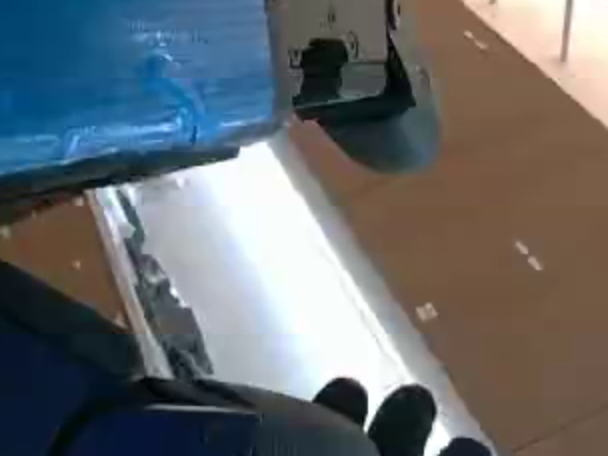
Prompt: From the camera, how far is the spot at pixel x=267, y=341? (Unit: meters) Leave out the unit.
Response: 2.53

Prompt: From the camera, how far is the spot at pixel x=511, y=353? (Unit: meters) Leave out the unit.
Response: 2.08

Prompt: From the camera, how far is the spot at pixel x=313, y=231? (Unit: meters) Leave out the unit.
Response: 2.77

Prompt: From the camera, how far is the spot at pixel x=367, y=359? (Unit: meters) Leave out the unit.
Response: 2.40

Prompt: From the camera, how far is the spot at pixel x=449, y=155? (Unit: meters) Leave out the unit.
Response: 2.61

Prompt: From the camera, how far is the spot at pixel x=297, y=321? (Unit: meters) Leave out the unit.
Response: 2.56

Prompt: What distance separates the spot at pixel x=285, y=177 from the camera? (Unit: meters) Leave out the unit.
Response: 2.98

